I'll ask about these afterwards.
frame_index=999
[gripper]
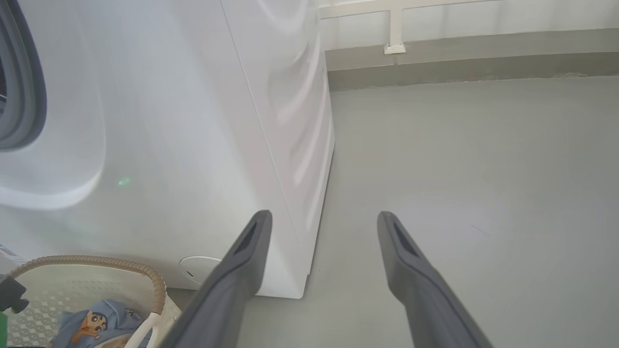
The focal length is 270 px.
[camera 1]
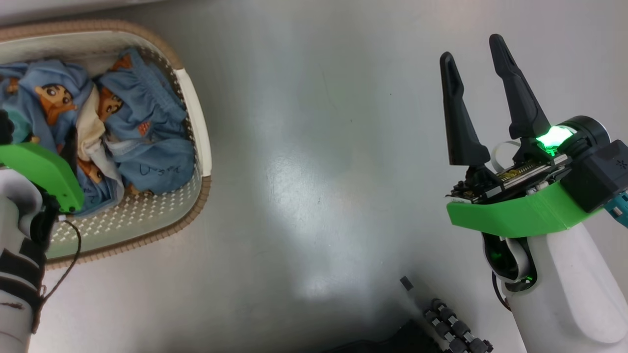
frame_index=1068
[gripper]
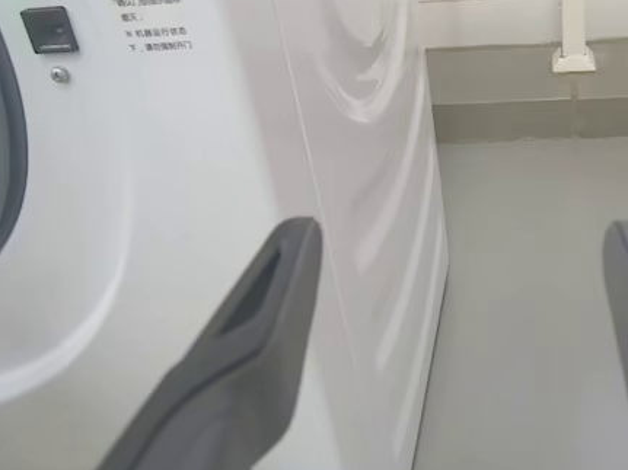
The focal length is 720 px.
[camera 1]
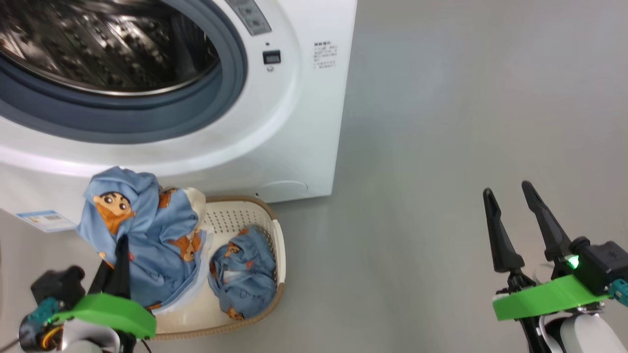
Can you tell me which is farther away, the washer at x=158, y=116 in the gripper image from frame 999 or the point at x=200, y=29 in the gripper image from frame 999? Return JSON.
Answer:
{"value": "washer at x=158, y=116 in the gripper image from frame 999"}
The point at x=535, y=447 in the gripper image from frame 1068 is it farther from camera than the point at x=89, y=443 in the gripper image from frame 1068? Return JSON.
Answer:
{"value": true}
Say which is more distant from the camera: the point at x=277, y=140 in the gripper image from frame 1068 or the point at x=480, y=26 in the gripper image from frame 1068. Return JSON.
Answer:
{"value": "point at x=480, y=26 in the gripper image from frame 1068"}
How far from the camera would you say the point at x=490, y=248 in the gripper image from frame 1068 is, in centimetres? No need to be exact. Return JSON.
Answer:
{"value_cm": 93}
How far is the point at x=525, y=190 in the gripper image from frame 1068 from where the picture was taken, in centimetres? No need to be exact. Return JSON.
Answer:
{"value_cm": 103}
